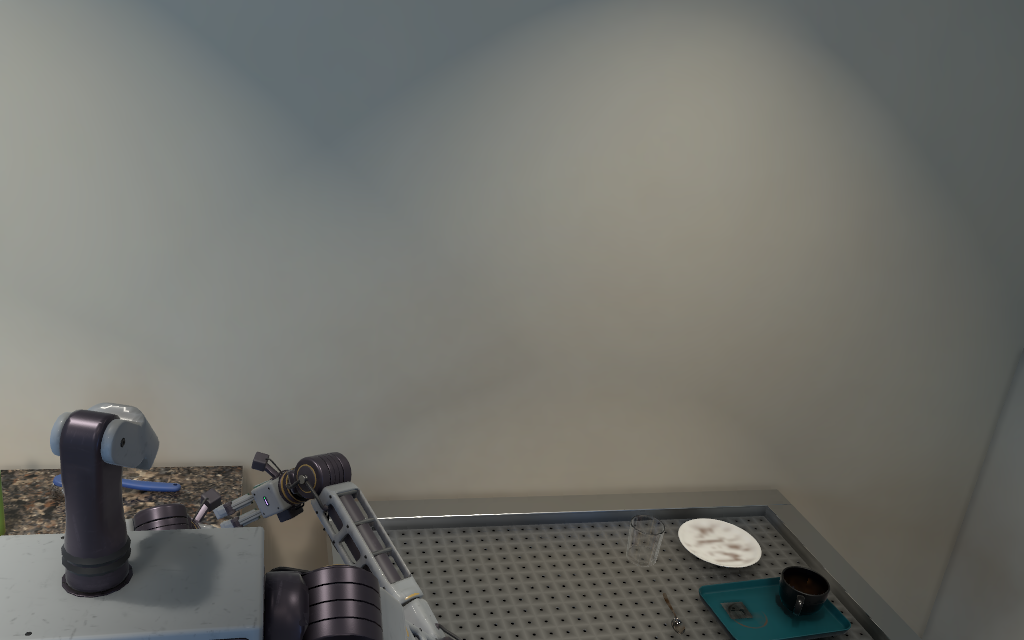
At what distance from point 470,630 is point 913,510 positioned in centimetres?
150.2

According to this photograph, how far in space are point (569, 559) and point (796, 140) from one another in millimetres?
1100

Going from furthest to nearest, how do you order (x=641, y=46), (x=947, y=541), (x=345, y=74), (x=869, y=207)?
1. (x=947, y=541)
2. (x=869, y=207)
3. (x=641, y=46)
4. (x=345, y=74)

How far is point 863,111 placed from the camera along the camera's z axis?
6.759ft

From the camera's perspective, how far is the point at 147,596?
92.1cm

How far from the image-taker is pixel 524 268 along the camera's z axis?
1994mm

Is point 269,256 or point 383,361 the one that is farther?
point 383,361

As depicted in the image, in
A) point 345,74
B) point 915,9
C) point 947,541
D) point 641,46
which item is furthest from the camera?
point 947,541

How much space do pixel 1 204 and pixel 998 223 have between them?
2304 millimetres

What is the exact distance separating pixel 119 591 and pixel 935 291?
2.083 m

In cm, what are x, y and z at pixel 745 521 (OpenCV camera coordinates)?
(60.1, 51.9, 227.2)

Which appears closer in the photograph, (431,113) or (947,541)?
(431,113)

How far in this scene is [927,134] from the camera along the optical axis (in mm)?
2125

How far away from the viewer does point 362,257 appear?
1.892 m

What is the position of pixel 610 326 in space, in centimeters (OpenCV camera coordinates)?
(23.5, 1.5, 210.4)

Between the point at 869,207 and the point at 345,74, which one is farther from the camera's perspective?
the point at 869,207

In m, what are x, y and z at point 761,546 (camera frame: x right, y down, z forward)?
(0.614, 0.557, 2.172)

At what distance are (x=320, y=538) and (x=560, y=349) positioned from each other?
2.408 feet

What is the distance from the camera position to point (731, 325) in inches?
86.12

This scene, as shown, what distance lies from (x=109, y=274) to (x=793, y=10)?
154.7 centimetres

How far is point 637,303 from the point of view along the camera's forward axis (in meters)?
2.099

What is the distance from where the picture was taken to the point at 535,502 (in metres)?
2.176

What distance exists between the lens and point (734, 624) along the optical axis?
1872 mm
